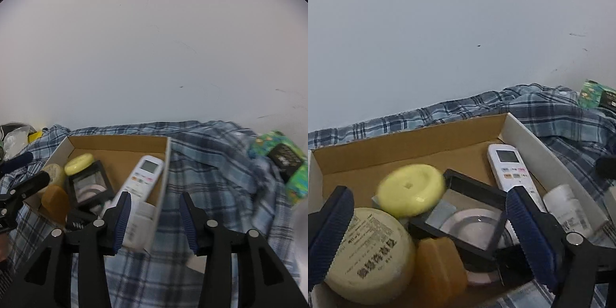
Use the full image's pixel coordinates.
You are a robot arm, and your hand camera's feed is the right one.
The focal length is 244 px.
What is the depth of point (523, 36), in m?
0.381
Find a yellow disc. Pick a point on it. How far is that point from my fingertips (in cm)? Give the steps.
Where the fingertips would meet: pixel (430, 187), depth ≈ 13.1 cm
Yellow disc: pixel (411, 189), depth ≈ 19.0 cm
Forward = object depth - fingertip depth = 19.0 - 13.1 = 5.9 cm
Right of the fingertips ≈ -1.5 cm
Down from the fingertips ≈ 1.8 cm
Total distance = sqrt(forward^2 + right^2 + down^2) = sqrt(5.9^2 + (-1.5)^2 + 1.8^2) = 6.3 cm
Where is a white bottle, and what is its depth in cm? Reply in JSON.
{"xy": [565, 205], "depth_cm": 17.9}
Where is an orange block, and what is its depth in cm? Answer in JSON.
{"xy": [440, 269], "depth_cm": 12.3}
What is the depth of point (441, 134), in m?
0.276
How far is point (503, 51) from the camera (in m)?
0.380
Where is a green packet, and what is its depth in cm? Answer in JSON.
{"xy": [612, 104], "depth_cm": 30.5}
